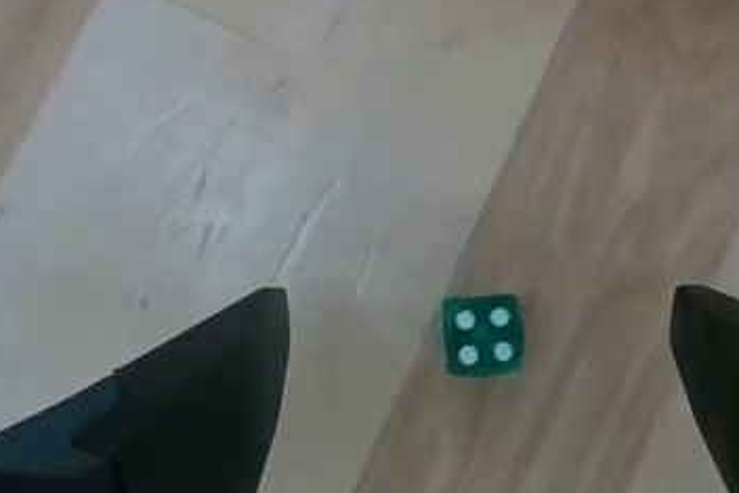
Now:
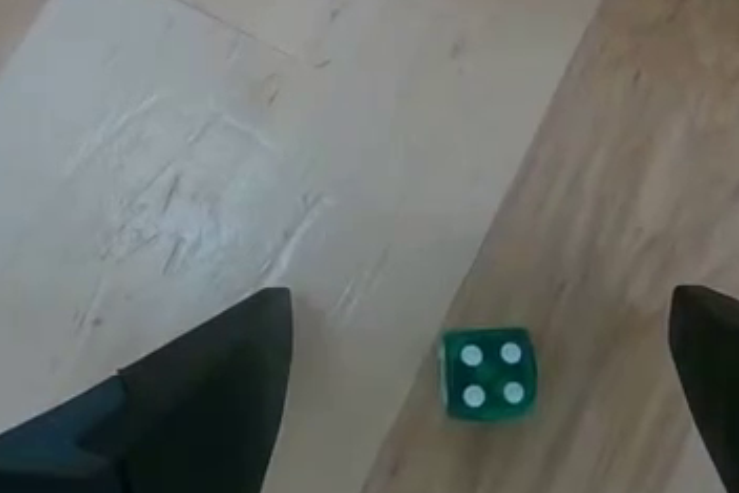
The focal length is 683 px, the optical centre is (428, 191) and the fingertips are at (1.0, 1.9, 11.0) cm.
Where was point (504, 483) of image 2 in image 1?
[503, 430]
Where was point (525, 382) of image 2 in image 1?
[514, 342]
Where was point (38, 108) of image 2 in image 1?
[85, 117]
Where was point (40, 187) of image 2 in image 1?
[90, 187]
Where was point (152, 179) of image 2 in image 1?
[183, 175]
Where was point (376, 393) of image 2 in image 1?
[386, 356]
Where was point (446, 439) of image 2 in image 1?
[450, 392]
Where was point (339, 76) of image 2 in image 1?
[343, 75]
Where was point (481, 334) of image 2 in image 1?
[476, 301]
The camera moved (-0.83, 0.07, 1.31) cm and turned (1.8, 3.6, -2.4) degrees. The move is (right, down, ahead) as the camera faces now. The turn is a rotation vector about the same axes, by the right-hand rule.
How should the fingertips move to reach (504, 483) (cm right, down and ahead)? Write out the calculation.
Match in image 1: (503, 430)
Lens distortion: small
With the camera's turn undone = (503, 430) rotated by (-1.8, -3.6, 2.4) degrees = (450, 455)
Disparity in x = 450 - 504 = -54 px
Pixels from centre = 450 - 428 = 22 px
Depth = (focal length * move right - pixels from centre * move ahead) / disparity = (683 * (-0.83) - 22 * 1.31) / (-54) = (-566.89 - 28.82) / (-54) = -595.71 / (-54) = 11.0 cm
Right of the camera = (x - centre x) * depth / focal length = (504 - 428) * 11.0 / 683 = 1.2 cm
Down from the camera = (y - centre y) * depth / focal length = (483 - 191) * 11.0 / 683 = 4.7 cm
From the fingertips = (right, down, depth) - fingertips = (1.2, 4.7, 11.0) - (1.0, 1.9, 11.0) = (0.2, 2.8, 0.0) cm
Between the fingers? no
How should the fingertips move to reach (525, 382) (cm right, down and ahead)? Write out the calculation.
Match in image 1: (514, 342)
Lens distortion: small
With the camera's turn undone = (514, 342) rotated by (-1.8, -3.6, 2.4) degrees = (464, 366)
Disparity in x = 464 - 525 = -61 px
Pixels from centre = 464 - 428 = 36 px
Depth = (focal length * move right - pixels from centre * move ahead) / disparity = (683 * (-0.83) - 36 * 1.31) / (-61) = (-566.89 - 47.16) / (-61) = -614.05 / (-61) = 10.1 cm
Right of the camera = (x - centre x) * depth / focal length = (525 - 428) * 10.1 / 683 = 1.4 cm
Down from the camera = (y - centre y) * depth / focal length = (382 - 191) * 10.1 / 683 = 2.8 cm
From the fingertips = (right, down, depth) - fingertips = (1.4, 2.8, 10.1) - (1.0, 1.9, 11.0) = (0.4, 0.9, -0.9) cm
Between the fingers? yes
